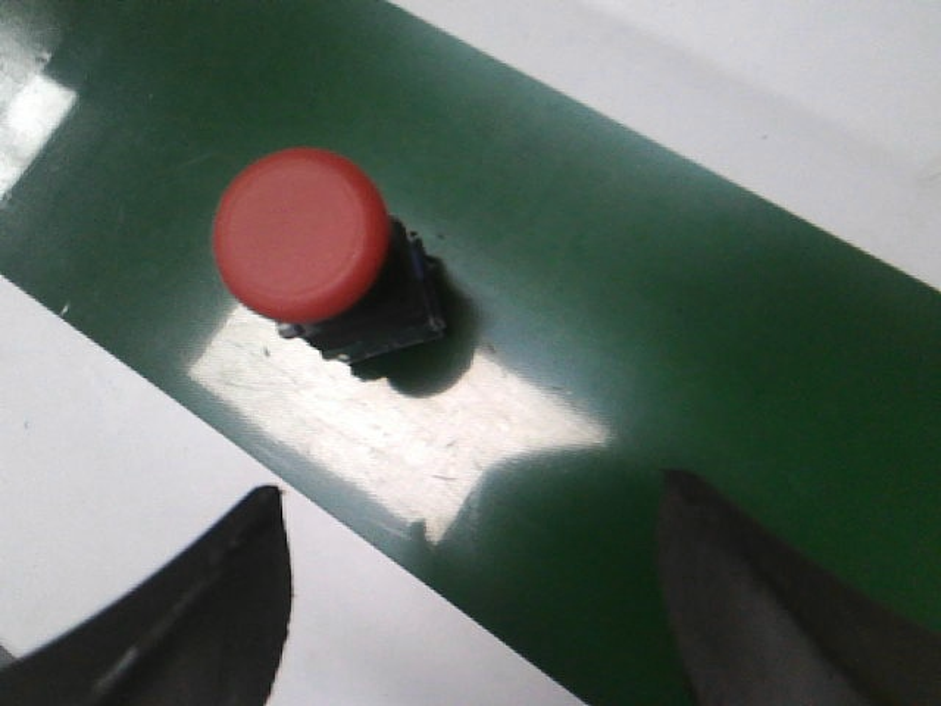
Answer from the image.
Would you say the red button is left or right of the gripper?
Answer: left
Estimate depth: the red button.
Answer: 11.2 centimetres
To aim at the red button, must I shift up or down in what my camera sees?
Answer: up
